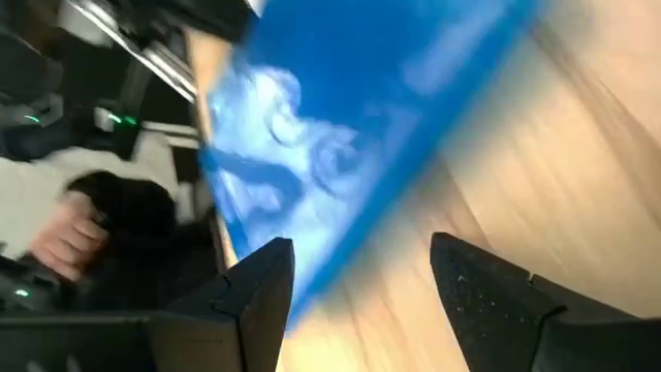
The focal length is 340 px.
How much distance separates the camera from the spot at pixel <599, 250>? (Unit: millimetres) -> approx. 81 mm
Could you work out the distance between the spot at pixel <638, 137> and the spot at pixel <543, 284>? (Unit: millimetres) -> approx. 40 mm
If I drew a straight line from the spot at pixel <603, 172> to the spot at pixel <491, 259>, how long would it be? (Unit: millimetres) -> approx. 34 mm
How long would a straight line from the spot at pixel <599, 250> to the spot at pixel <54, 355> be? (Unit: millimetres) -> approx. 105 mm
